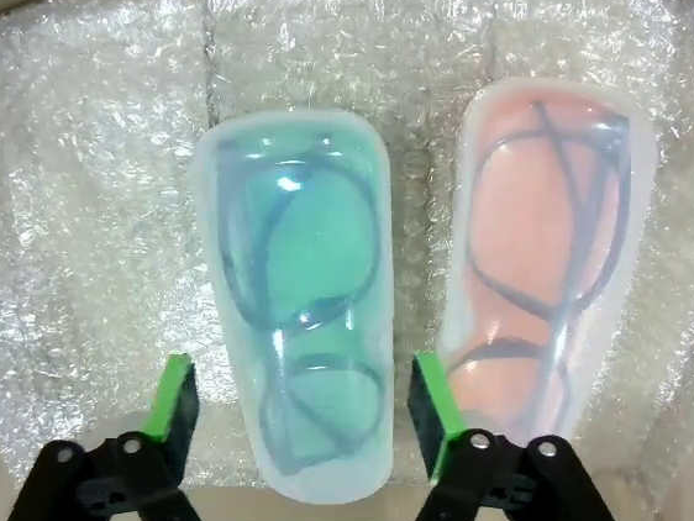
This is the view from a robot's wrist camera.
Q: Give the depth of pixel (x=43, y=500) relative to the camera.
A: around 6.9 cm
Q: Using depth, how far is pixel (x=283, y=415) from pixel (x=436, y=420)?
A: around 7.7 cm
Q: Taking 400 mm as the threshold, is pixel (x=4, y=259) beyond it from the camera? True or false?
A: false
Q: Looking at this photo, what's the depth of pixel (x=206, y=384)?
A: around 19.4 cm
